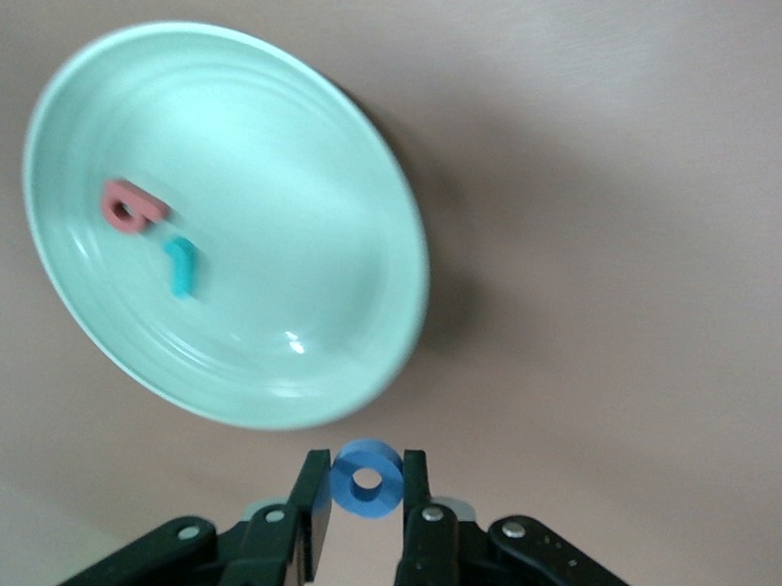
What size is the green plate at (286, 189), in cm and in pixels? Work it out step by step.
Real span ≈ 19.7 cm
Edge pixels: (59, 73), (392, 376)
Span in the image = sqrt((392 - 59)^2 + (376 - 73)^2) = 450 px
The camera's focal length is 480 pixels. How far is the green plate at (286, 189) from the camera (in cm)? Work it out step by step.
Depth = focal length * real span / span in the image = 480 * 19.7 / 450 = 21.0 cm
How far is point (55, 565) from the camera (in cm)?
41.9
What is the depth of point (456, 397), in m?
0.264
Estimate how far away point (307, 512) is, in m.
0.124
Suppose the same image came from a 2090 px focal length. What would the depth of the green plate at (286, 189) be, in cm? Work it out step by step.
Depth = focal length * real span / span in the image = 2090 * 19.7 / 450 = 91.5 cm
